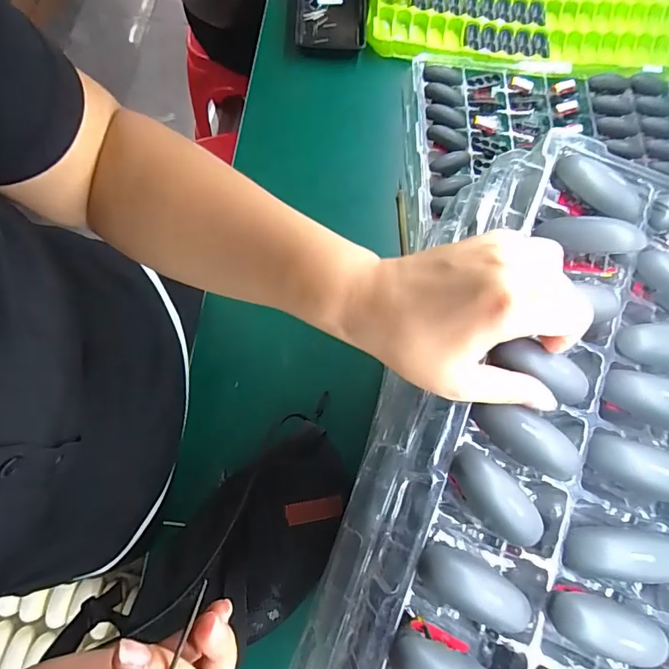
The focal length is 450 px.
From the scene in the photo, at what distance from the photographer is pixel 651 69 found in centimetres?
74.9

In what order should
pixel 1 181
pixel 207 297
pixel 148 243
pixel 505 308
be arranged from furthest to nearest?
pixel 207 297 → pixel 148 243 → pixel 1 181 → pixel 505 308

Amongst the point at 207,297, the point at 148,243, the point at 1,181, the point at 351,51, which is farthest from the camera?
the point at 351,51

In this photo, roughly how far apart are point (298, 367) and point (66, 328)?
390mm

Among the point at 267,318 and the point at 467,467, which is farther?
the point at 267,318

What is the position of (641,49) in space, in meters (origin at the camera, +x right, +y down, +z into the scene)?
(0.539, -0.501, 0.797)

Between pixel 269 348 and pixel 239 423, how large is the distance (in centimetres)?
10.9

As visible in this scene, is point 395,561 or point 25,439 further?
point 395,561

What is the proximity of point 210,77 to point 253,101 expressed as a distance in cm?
44.0

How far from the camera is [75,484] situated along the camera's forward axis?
290 millimetres

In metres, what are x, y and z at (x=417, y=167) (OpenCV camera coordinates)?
(0.130, -0.263, 0.715)

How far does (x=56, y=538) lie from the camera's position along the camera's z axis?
11.61 inches

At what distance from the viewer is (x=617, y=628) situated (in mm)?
224

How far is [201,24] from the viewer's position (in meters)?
1.04

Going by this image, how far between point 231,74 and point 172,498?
1.04 meters

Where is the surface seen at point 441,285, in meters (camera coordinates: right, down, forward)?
(0.054, -0.024, 0.229)

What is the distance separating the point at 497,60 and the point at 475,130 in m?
0.16

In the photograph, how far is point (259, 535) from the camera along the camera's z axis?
530mm

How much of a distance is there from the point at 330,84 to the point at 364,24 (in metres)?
0.11

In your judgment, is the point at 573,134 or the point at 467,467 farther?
the point at 573,134

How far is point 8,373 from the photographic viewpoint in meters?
0.20

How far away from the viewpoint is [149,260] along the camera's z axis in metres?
0.30

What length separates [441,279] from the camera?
231 mm
